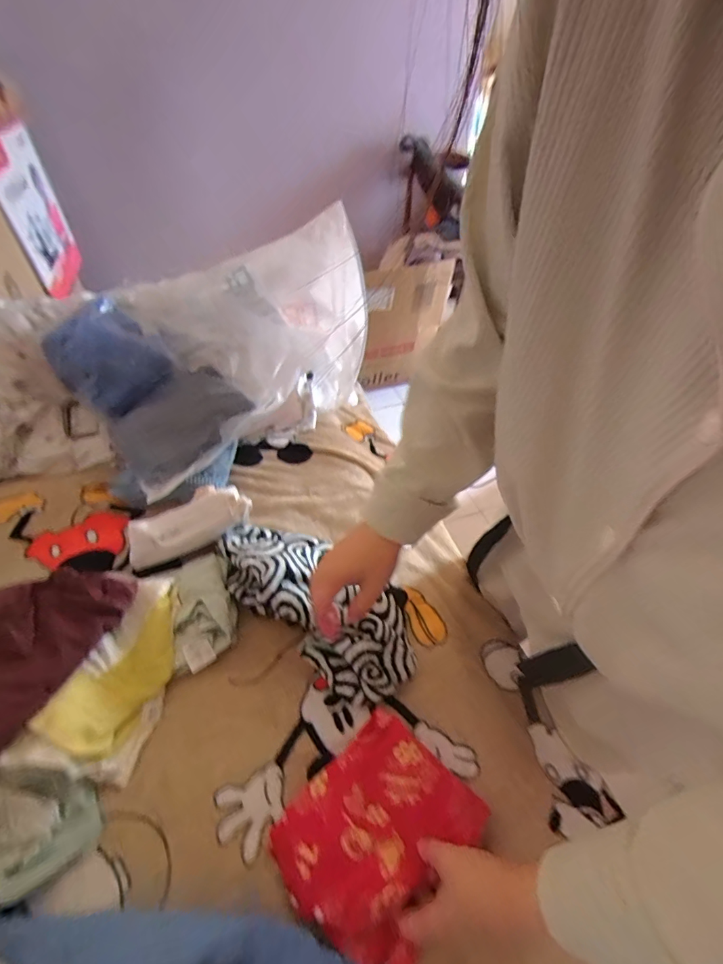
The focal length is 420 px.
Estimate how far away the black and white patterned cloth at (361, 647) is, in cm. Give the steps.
Opposite edges: (232, 528), (393, 694)
Real span ~ 28.5 cm
Span in pixels = sqrt((393 - 232)**2 + (694 - 528)**2) = 231 px
Depth = focal length * real span / span in pixels = 420 * 28.5 / 231 = 51.8 cm
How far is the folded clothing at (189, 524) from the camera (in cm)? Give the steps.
Opposite edges: (128, 554), (251, 500)
Real span ~ 18.4 cm
Span in pixels = sqrt((251 - 128)**2 + (554 - 500)**2) = 134 px
Depth = focal length * real span / span in pixels = 420 * 18.4 / 134 = 57.7 cm
